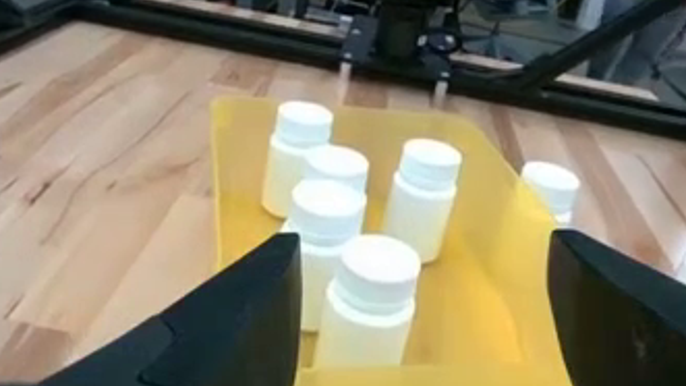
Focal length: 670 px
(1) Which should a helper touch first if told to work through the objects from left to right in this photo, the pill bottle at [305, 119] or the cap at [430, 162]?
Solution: the pill bottle
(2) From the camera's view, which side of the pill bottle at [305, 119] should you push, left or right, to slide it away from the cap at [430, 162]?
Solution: right
